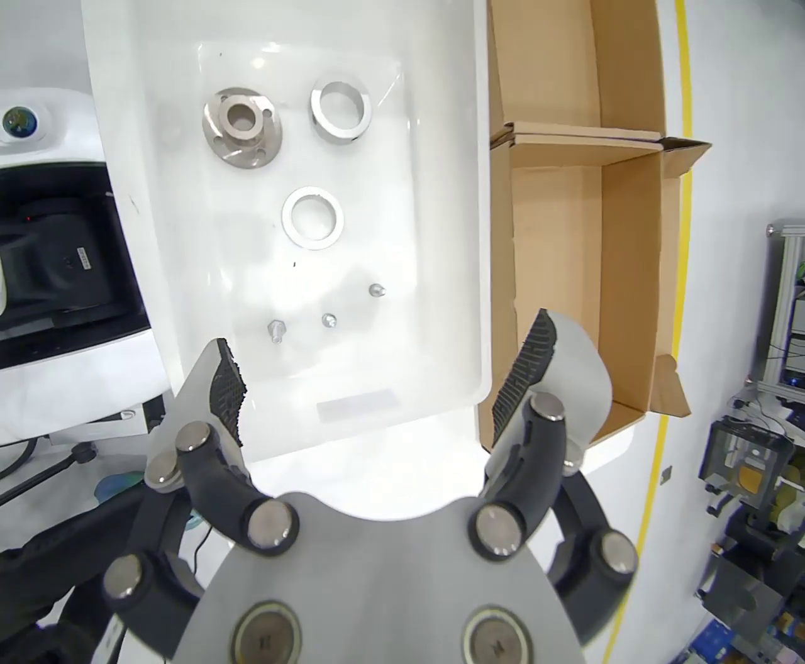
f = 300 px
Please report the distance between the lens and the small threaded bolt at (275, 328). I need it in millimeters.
262mm
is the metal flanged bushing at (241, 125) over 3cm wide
yes
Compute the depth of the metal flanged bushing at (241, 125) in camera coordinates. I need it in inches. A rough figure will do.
8in
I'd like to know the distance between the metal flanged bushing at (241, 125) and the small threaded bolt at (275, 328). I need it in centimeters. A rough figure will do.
16cm
